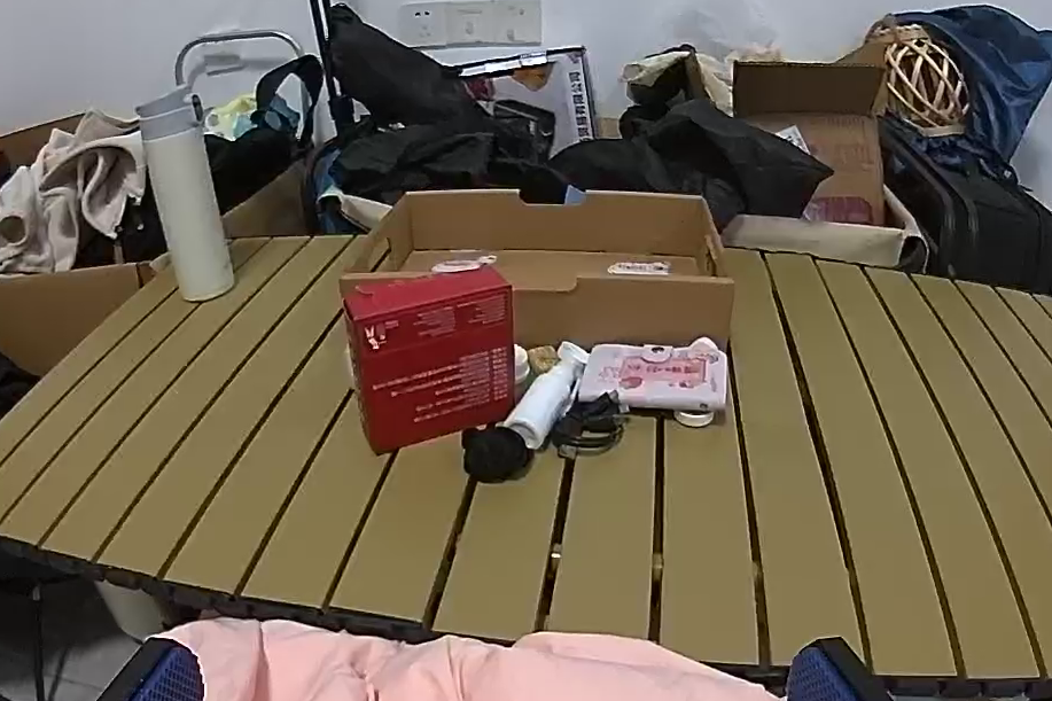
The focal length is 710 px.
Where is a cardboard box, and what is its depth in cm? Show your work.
Location: (428, 340)
Edges: (353, 367), (512, 348)
Apparent span = √((512 − 353)² + (367 − 348)²) = 160 px
Physical span ≈ 10.3 cm
Distance from the camera = focal length × physical span / apparent span = 710 × 10.3 / 160 = 45.7 cm
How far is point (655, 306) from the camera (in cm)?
50.0
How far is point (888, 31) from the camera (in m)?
0.858
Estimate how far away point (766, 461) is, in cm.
43.7
